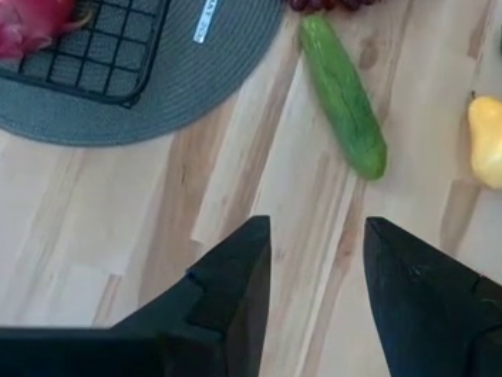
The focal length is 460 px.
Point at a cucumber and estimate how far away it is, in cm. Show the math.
Position in the image: (344, 103)
Opposite edges: (308, 16), (376, 178)
Span in pixels = √((376 − 308)² + (178 − 16)²) = 176 px
True span ≈ 16.3 cm
Depth = focal length × true span ÷ span in pixels = 460 × 16.3 ÷ 176 = 42.6 cm
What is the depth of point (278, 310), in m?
0.414
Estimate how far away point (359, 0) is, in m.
0.437
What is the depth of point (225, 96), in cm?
42.9
